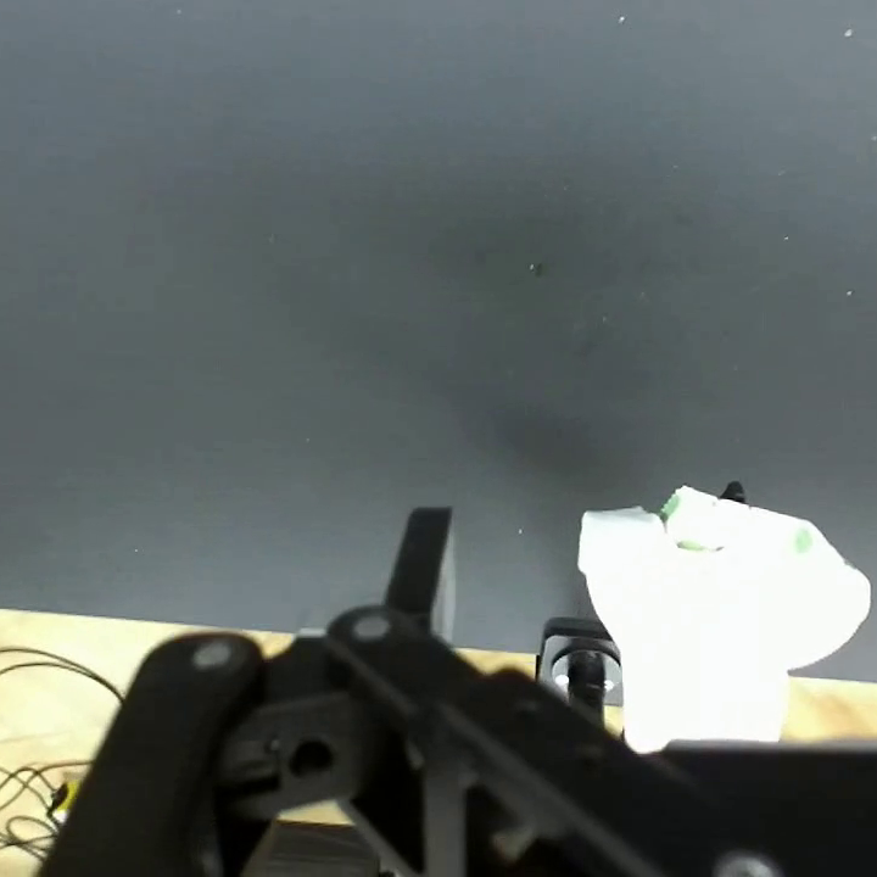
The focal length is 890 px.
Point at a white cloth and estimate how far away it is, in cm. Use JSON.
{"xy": [727, 595], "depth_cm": 36.9}
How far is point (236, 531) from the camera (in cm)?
67.6
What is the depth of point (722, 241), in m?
0.542
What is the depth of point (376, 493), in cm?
65.4
